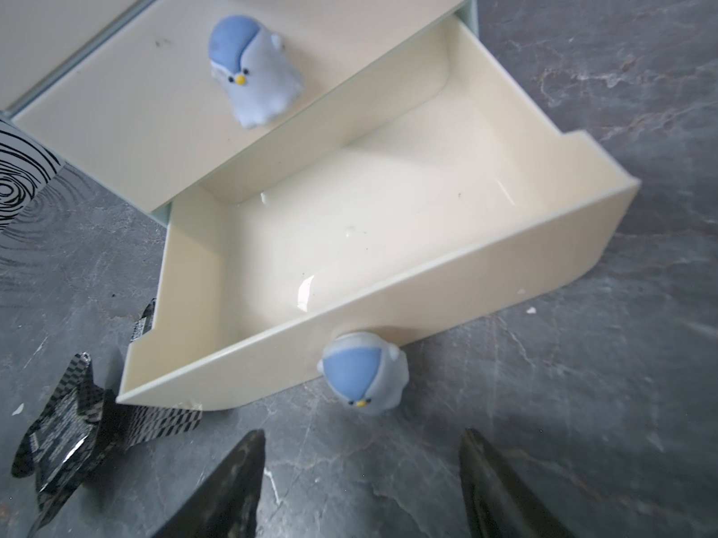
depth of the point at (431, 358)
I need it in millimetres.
122
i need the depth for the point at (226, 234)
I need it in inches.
7.6
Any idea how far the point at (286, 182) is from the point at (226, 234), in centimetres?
4.9
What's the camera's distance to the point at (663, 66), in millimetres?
137
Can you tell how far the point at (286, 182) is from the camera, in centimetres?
20.1
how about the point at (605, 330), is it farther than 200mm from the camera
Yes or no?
No
